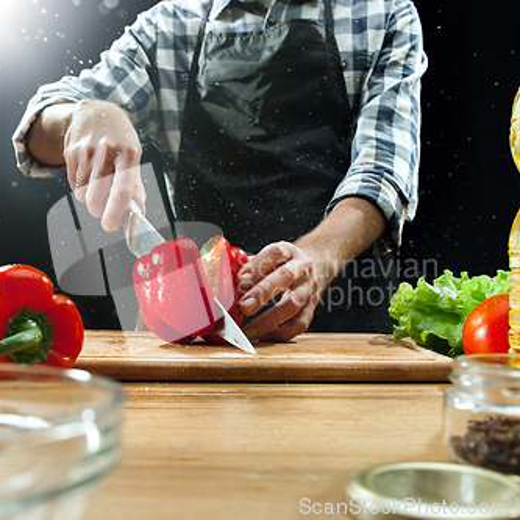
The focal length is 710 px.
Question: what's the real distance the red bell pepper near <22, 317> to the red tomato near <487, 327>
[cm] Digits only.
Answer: 38.6

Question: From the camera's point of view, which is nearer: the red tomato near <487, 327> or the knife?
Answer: red tomato

